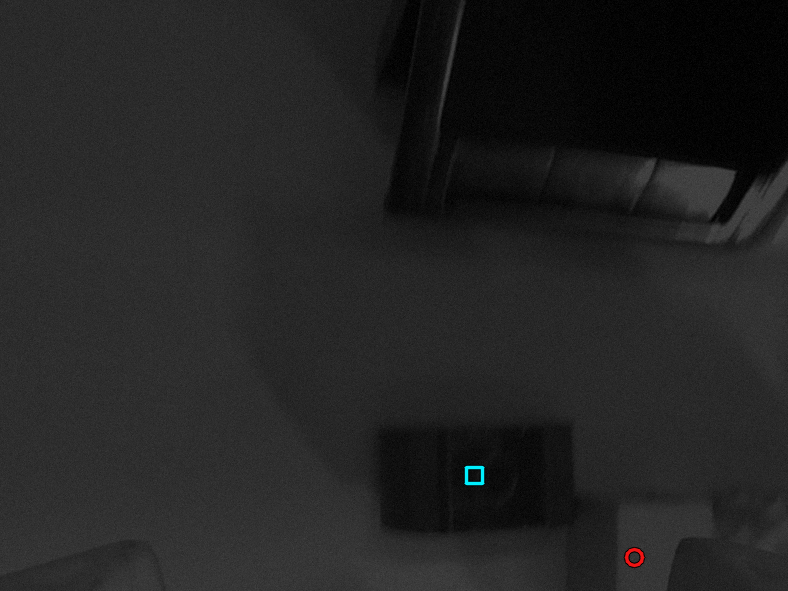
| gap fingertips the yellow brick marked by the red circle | 12.0 cm |
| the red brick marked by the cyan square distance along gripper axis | 8.3 cm |
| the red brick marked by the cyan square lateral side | right |
